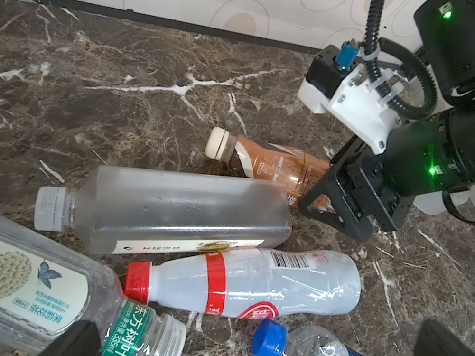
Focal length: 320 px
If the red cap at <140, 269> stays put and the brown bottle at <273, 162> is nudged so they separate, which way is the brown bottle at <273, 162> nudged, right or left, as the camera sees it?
Right
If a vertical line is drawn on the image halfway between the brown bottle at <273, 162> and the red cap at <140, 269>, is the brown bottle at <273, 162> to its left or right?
Right
